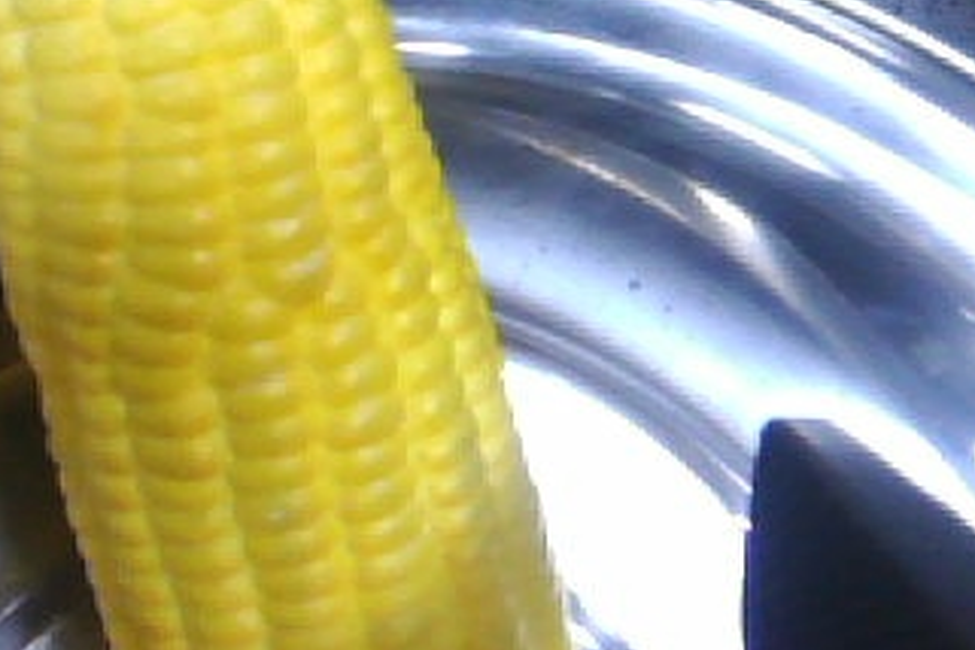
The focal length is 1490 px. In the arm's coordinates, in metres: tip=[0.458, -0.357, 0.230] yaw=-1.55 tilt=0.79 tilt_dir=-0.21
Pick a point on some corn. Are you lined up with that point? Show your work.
Corn: pixel (244, 293)
Going straight down, the gripper lands at: (307, 573)
Gap right in the image ≈ -0.010 m
Gap up in the image ≈ 0.021 m
Image right, in the arm's axes = (cos(yaw), sin(yaw)) = (cos(-1.55), sin(-1.55)) = (0.021, -1.000)
Image up, in the arm's axes = (-sin(yaw), cos(yaw)) = (1.000, 0.021)
Move = gap right × image right + gap up × image up = -0.010 × (0.021, -1.000) + 0.021 × (1.000, 0.021) = (0.021, 0.010) m
New position = tip + move = (0.458, -0.357) + (0.021, 0.010) = (0.479, -0.347) m
Distance to move = √(0.021² + 0.010²) = 0.023 m
Lined up (within 0.02 m)? 0.023 ≥ 0.02, so no
